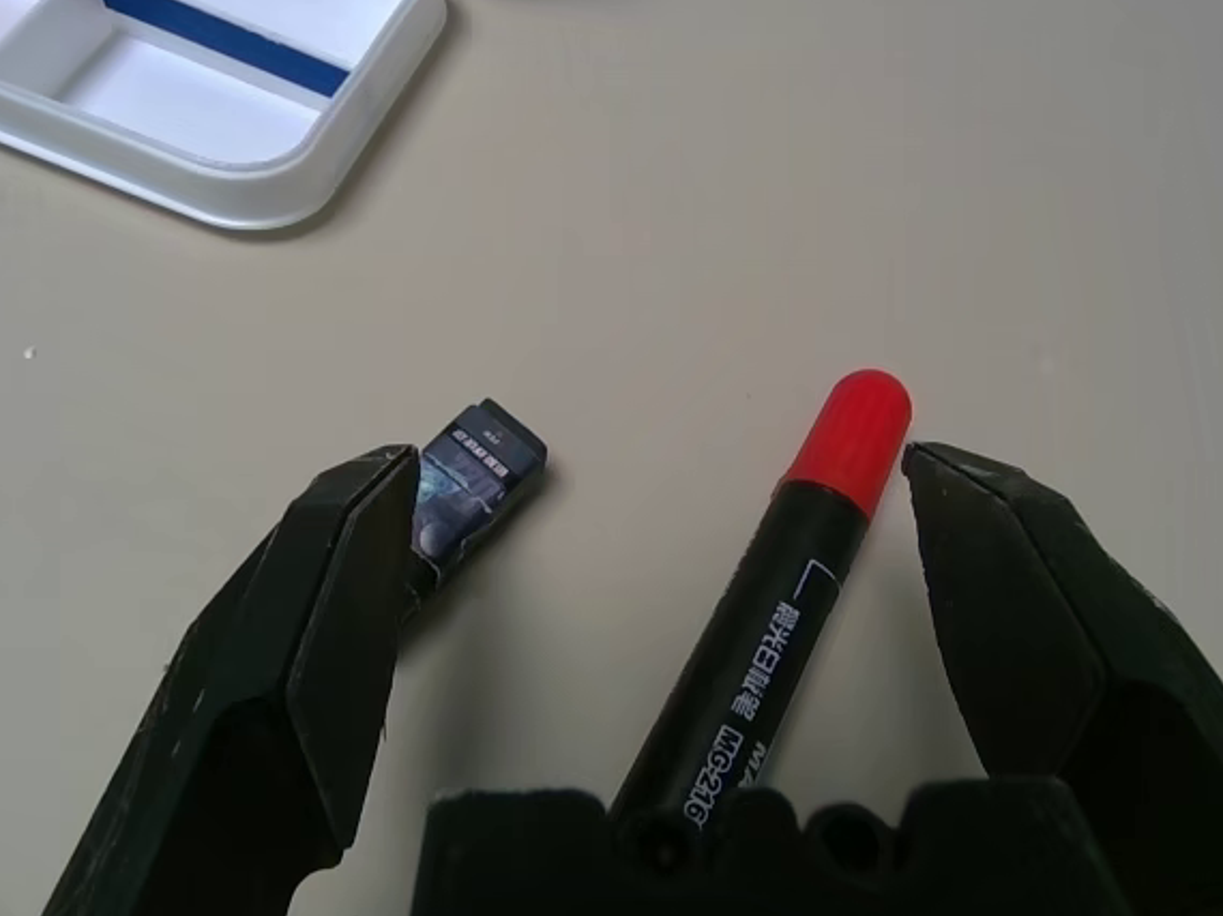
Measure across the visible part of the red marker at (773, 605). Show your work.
Real span ≈ 1.6 cm
Opposite edges: (730, 583), (820, 630)
Span in pixels = √((820 − 730)² + (630 − 583)²) = 102 px
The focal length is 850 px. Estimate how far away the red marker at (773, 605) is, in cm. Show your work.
Distance from the camera = focal length × real span ÷ span in pixels = 850 × 1.6 ÷ 102 = 13.3 cm
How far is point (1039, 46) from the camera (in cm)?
23.1
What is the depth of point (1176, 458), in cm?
18.0
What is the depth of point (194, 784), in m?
0.068
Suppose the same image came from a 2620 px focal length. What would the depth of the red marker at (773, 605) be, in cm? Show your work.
Distance from the camera = focal length × real span ÷ span in pixels = 2620 × 1.6 ÷ 102 = 41.1 cm
